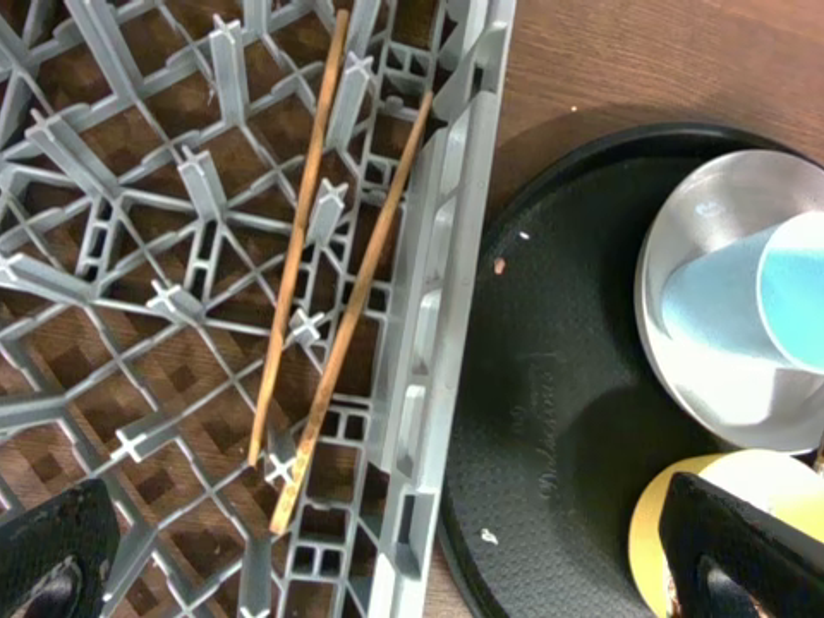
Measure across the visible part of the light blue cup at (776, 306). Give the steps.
Physical size ≈ 7.0 cm
Edges: (766, 359), (795, 216)
Size in pixels = √((795 − 766)² + (359 − 216)²) = 146 px
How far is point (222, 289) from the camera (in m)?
0.287
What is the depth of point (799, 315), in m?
0.303
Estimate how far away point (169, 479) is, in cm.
28.1
